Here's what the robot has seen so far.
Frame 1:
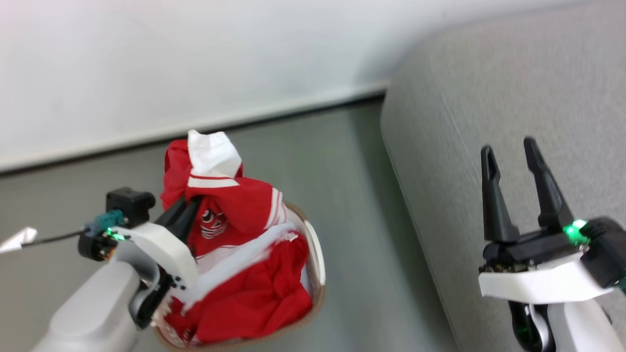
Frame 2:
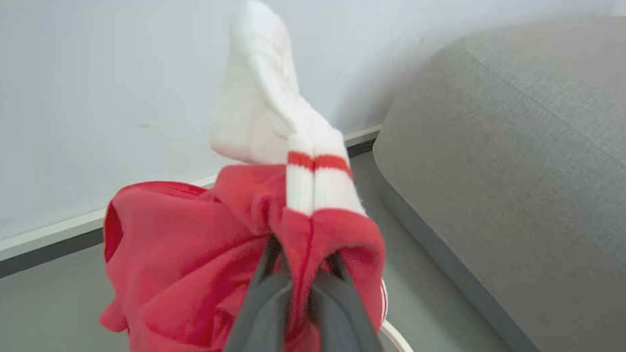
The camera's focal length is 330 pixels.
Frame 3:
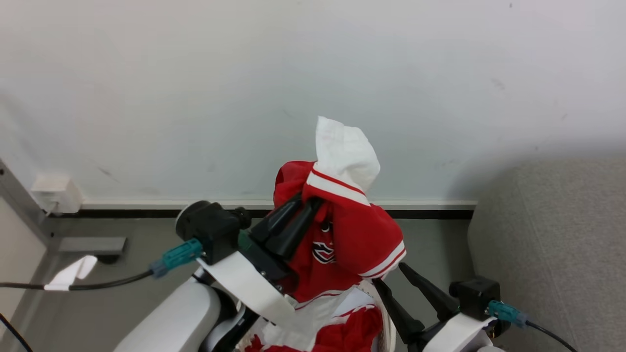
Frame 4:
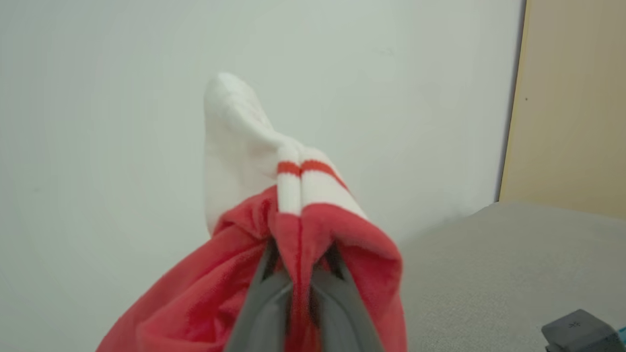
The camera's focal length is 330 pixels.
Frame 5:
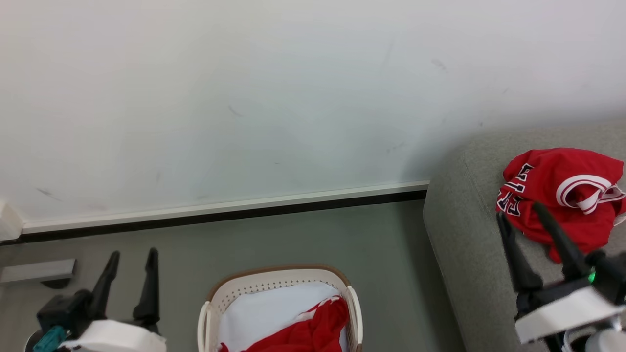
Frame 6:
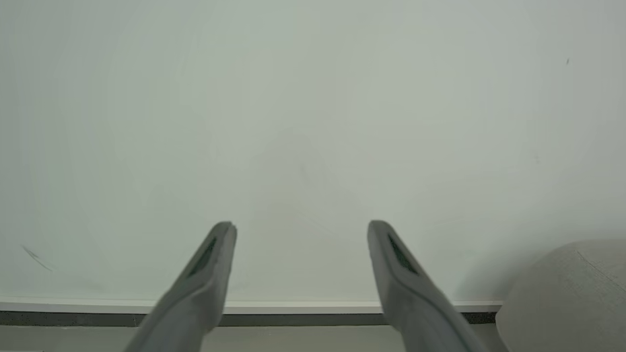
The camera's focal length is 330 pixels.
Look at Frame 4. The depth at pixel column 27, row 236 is 15.6 inches.
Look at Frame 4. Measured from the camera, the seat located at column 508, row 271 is 28.2 inches away.
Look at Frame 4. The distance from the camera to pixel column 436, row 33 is 40.1 inches.
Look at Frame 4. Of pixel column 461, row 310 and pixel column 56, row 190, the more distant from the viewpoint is pixel column 461, row 310.
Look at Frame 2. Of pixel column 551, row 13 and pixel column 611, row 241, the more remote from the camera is pixel column 551, row 13.
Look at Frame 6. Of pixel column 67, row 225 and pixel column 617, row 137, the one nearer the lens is pixel column 67, row 225.
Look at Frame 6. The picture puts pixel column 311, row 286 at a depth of 26.9 inches.
